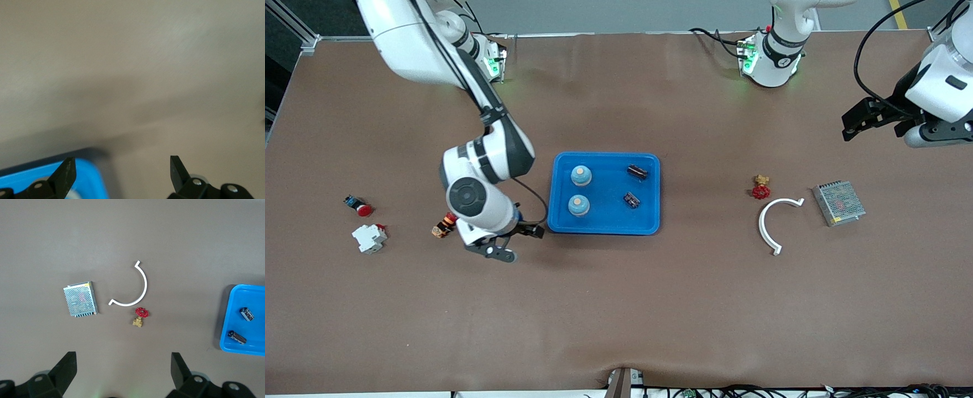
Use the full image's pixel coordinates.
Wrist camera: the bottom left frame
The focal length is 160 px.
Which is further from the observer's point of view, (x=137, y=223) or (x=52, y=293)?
(x=52, y=293)

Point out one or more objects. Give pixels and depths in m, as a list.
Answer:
- capacitors [247, 314]: 0.579 m
- tray [232, 319]: 0.615 m

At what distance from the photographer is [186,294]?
61.2cm

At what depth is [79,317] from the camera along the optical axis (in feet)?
2.131

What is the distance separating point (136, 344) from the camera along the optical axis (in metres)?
0.659

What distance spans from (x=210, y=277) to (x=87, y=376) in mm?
649

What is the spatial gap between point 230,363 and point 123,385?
18.01 inches

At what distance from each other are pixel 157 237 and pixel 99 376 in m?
0.617

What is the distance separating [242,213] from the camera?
552mm

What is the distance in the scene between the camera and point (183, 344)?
64.9cm

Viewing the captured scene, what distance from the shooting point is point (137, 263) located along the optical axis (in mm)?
582

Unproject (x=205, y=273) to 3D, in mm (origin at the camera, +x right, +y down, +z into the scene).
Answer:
(267, -98, 595)

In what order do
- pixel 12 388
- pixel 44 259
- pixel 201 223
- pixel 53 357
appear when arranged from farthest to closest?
pixel 53 357 > pixel 44 259 > pixel 201 223 > pixel 12 388

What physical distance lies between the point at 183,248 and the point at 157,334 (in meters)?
0.343

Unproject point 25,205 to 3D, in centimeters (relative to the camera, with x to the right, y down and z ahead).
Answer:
(-39.3, -34.4, 57.8)

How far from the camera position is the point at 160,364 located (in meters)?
0.671

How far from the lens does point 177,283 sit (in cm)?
60.6

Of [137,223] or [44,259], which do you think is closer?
[137,223]
